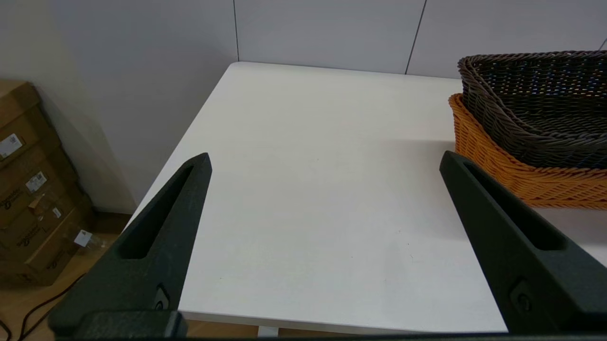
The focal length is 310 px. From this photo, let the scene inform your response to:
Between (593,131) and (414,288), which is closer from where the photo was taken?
(414,288)

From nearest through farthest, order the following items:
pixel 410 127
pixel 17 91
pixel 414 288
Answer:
pixel 414 288
pixel 410 127
pixel 17 91

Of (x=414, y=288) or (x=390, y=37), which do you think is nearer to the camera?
(x=414, y=288)

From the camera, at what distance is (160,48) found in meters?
0.69

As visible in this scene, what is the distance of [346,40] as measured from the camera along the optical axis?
2.204 ft

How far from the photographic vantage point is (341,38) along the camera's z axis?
0.67 meters

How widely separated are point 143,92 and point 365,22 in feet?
1.86

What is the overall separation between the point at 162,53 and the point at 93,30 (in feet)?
0.49

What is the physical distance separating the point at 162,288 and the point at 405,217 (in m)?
0.35

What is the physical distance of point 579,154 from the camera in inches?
12.49

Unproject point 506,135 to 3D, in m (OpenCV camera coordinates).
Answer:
(0.220, -0.044, 0.337)

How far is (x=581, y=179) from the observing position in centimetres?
32.8

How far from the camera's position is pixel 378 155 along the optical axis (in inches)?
18.80

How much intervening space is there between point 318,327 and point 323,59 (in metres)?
0.59

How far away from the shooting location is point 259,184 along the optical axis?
41.1 cm

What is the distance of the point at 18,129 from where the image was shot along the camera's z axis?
0.78 metres

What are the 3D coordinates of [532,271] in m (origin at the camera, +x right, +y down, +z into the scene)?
(0.054, 0.023, 0.073)

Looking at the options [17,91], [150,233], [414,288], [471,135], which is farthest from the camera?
[17,91]

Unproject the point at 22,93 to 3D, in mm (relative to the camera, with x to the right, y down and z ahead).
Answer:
(-723, -207, 769)

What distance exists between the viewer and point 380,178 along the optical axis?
1.431ft

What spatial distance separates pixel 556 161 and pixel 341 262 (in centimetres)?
25.6

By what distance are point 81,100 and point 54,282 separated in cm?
63.5
